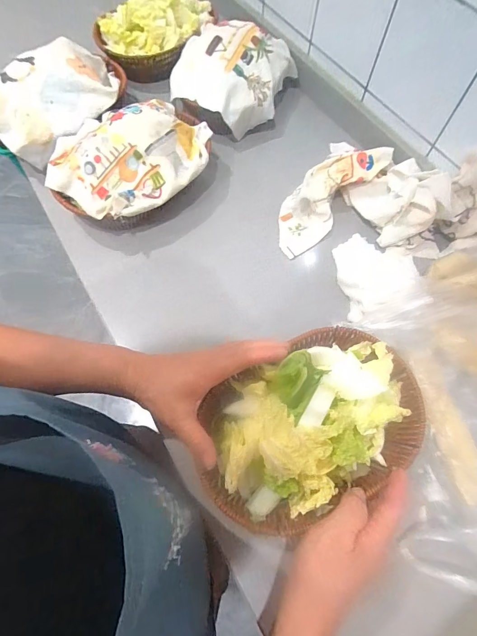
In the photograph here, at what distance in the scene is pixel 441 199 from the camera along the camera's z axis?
463mm

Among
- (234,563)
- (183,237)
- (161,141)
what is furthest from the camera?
(183,237)

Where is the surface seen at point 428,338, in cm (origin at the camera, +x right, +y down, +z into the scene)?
(22.2, 2.4, 41.2)

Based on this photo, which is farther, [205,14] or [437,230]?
[205,14]

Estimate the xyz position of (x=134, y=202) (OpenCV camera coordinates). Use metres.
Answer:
(-0.133, -0.148, 0.451)

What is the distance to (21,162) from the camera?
511mm

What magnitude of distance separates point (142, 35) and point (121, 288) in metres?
0.48

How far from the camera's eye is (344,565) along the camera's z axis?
0.26m

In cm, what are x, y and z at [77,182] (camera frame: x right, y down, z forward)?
(-20.0, -16.7, 43.6)

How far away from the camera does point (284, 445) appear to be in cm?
31.0

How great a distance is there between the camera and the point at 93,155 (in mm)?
433

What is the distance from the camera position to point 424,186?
0.47 m

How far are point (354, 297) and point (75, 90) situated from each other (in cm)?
48.8

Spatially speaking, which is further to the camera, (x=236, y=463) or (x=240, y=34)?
(x=240, y=34)

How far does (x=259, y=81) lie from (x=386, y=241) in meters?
0.32

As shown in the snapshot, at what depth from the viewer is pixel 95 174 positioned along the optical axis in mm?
432

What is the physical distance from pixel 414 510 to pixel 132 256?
1.526 ft

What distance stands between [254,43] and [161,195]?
321 millimetres

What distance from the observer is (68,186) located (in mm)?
440

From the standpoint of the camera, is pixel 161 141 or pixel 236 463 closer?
pixel 236 463

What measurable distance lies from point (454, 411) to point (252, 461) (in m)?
0.23

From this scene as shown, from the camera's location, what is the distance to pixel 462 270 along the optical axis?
44.8cm

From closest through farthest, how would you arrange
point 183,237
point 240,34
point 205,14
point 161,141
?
point 161,141
point 183,237
point 240,34
point 205,14
